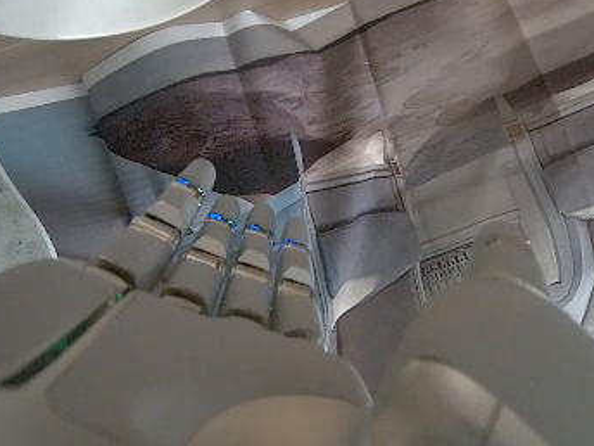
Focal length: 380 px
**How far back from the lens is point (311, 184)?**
22.0 in.

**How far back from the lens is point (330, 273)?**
22.2 in.

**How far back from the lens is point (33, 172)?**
19.0 in.

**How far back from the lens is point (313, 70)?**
22.2 in.

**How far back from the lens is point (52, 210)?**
18.8 in.

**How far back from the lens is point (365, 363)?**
24.0 in.

